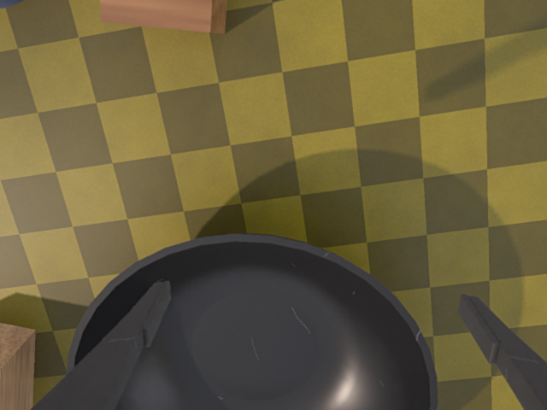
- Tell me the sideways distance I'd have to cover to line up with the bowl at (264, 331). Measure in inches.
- 0.7 inches to the left
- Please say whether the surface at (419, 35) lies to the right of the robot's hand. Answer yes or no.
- yes
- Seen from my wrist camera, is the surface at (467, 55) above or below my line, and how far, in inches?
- 2.4 inches up
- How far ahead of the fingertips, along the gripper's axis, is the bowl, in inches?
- 3.2 inches
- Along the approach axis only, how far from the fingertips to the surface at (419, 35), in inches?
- 3.4 inches
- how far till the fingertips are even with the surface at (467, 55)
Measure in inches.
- 3.4 inches
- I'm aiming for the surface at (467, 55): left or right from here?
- right
